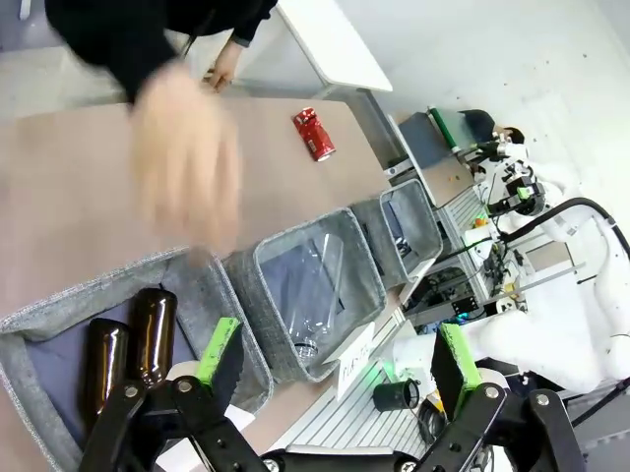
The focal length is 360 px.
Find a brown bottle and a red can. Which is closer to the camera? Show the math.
Brown bottle: pixel (152, 322), depth ≈ 39.2 cm
Red can: pixel (309, 127), depth ≈ 82.1 cm
Depths: 39.2 < 82.1
Closer to the camera: brown bottle
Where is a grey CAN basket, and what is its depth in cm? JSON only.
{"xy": [207, 297], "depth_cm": 44.7}
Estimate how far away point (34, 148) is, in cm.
38.2
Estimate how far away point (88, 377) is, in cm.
33.8
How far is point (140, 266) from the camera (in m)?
0.357
